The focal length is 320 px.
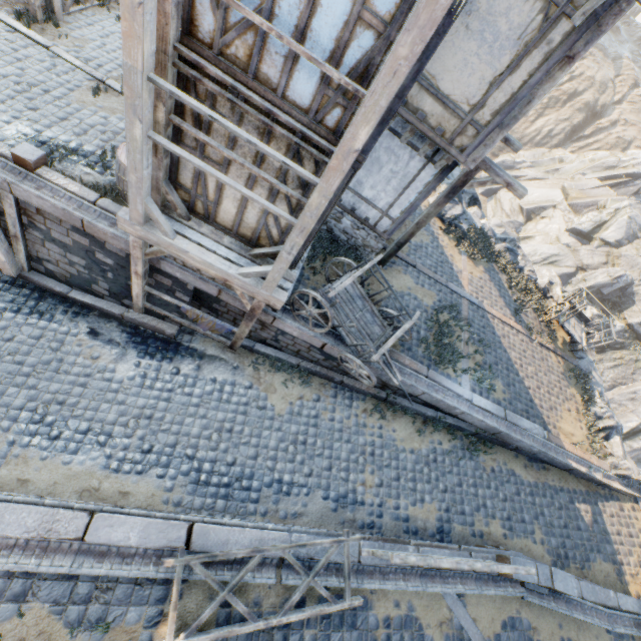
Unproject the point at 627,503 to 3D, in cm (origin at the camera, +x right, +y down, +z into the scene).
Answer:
(1015, 605, 1060)

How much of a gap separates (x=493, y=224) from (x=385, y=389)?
3175 cm

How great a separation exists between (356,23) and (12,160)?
7232 mm

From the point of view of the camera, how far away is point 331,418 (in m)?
9.28

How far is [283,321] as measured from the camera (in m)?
7.82

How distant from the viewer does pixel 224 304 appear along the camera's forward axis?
330 inches

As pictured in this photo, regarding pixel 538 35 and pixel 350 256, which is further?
pixel 350 256

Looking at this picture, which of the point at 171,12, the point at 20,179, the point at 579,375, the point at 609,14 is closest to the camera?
the point at 171,12

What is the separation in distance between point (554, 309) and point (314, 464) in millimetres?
11421

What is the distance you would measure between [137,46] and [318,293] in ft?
16.8

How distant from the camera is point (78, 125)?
7793 millimetres

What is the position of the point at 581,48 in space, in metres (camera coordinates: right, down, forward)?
(4.14, -4.32, 5.09)

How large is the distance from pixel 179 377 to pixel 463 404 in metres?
8.00

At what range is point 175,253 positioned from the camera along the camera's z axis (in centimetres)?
652

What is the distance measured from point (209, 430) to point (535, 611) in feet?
28.5

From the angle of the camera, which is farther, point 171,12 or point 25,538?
point 25,538

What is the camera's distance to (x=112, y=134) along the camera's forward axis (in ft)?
26.6

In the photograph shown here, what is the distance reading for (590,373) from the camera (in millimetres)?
13188

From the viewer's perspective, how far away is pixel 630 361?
25.4 metres

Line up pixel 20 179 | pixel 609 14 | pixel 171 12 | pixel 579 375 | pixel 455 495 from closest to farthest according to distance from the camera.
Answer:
pixel 171 12 → pixel 609 14 → pixel 20 179 → pixel 455 495 → pixel 579 375

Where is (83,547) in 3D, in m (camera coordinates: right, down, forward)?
(-3.38, 3.24, 4.58)

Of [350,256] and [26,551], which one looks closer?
[26,551]

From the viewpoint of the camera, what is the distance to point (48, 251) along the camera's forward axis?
7.98 m
